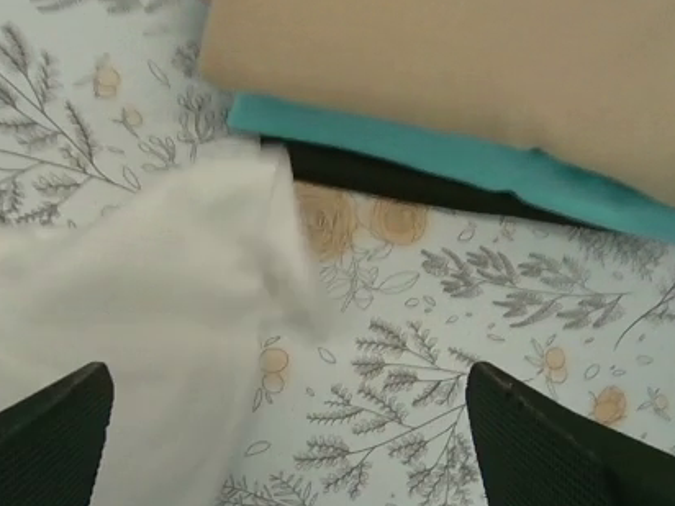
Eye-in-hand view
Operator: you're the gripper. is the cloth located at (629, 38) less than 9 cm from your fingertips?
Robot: no
